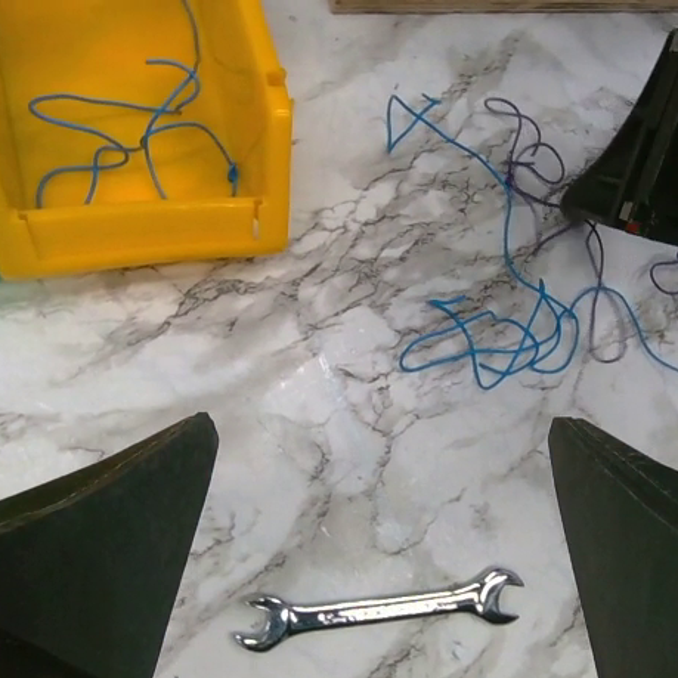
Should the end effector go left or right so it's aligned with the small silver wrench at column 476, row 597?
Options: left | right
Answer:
right
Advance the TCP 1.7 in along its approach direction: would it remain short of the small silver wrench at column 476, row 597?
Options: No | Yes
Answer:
No
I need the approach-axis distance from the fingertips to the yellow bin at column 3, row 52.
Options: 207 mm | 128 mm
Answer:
207 mm
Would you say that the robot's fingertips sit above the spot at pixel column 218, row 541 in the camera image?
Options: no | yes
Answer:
yes
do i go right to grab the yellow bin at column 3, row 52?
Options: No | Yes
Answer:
No
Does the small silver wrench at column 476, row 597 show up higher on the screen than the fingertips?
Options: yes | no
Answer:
no
